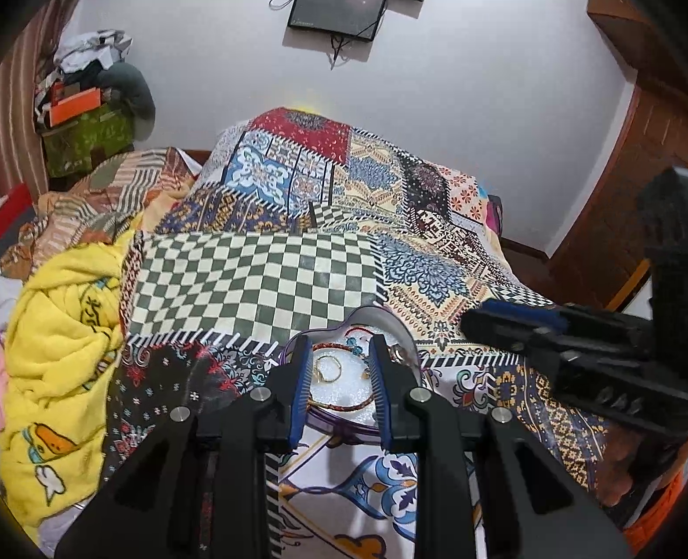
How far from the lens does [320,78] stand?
1035mm

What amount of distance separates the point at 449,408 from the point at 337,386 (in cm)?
10.7

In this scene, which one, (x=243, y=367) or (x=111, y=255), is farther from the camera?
(x=111, y=255)

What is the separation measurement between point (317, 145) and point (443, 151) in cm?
106.5

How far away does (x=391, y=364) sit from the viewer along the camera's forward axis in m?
0.097

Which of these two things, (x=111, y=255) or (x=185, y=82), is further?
(x=185, y=82)

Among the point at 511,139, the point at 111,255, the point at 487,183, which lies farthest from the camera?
the point at 487,183

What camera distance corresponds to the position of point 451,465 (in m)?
0.050

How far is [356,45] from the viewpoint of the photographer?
0.913 metres

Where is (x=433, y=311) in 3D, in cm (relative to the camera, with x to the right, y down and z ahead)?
(8.6, 3.1, 24.7)

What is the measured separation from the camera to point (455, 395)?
0.210 meters

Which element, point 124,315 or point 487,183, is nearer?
point 124,315

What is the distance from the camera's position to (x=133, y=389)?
16.5 centimetres

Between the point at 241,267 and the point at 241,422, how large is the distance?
188mm

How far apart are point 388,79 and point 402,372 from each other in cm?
140.3

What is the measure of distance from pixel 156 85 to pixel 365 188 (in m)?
1.392

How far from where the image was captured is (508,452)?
1.97 inches

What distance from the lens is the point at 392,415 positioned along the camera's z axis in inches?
2.89

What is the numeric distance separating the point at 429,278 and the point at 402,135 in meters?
1.271

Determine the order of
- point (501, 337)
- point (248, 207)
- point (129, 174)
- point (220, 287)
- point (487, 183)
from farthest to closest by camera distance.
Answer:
point (487, 183), point (129, 174), point (248, 207), point (220, 287), point (501, 337)

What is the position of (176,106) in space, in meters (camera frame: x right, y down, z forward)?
(-0.901, -0.928, 1.016)

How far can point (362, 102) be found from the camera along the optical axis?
113.7 centimetres

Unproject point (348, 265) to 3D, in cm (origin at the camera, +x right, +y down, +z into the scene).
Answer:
(0.4, -1.3, 25.5)
